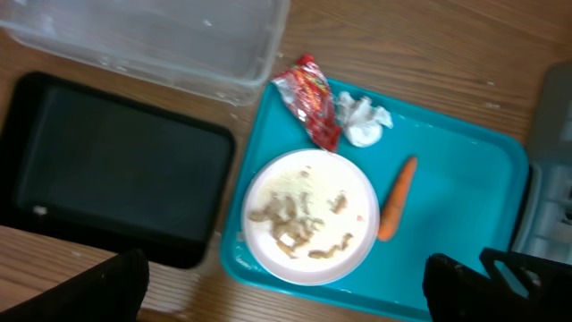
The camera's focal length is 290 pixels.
right or left: where does the red wrapper have to go to get to the black tray near <113, 165>? left
Which object is more distant from the gripper's fingertips, the teal tray near <467, 186> or the carrot? the teal tray
With a forward move of 50 cm, do the fingertips end up beyond where they'd be level with the red wrapper? yes
